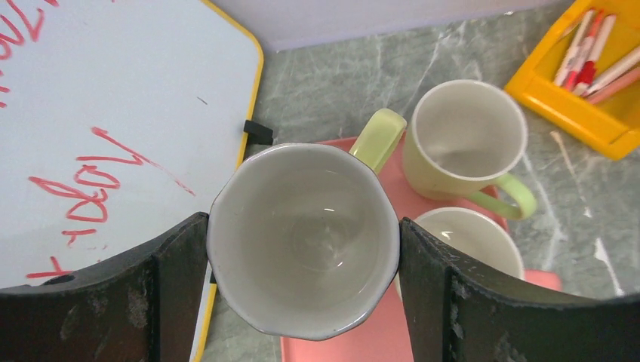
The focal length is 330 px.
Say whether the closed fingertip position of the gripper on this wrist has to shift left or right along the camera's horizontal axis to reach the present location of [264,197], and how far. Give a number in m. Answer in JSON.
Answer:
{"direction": "left", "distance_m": 0.020}

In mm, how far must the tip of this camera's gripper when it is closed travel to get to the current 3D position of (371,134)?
52

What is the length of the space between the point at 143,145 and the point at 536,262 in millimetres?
363

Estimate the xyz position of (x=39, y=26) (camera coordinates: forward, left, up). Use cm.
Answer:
(21.9, 19.0, 10.7)

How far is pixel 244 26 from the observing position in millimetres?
372

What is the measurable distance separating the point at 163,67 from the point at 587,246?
41.9 centimetres

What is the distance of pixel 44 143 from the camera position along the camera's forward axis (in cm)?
21.5

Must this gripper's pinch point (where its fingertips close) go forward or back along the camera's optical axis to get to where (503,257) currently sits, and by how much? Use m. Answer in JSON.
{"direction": "forward", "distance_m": 0.066}

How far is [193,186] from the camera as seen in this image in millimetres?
294

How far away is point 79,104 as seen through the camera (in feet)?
0.762

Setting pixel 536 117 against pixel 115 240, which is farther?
pixel 536 117

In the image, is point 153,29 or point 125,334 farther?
point 153,29

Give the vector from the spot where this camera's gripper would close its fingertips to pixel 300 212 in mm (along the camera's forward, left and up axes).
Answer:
(17, 4, 3)

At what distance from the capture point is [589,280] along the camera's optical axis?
0.960 ft

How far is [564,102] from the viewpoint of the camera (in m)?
0.301

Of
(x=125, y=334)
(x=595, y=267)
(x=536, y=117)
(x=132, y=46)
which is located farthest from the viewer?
(x=536, y=117)

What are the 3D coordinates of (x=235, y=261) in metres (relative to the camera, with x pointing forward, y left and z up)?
(0.138, 0.036, -0.033)

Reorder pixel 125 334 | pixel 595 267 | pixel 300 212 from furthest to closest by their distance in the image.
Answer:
pixel 595 267, pixel 300 212, pixel 125 334

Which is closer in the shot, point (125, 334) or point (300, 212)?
point (125, 334)

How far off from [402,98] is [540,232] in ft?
0.634

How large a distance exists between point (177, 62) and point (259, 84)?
111 mm

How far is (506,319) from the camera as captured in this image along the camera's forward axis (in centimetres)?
6.0

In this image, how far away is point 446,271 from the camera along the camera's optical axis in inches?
3.50

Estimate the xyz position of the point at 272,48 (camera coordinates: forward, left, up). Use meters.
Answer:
(0.399, 0.058, 0.165)

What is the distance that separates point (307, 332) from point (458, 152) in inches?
10.07

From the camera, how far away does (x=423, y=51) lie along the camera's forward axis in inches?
14.99

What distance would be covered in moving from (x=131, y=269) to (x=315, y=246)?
95 millimetres
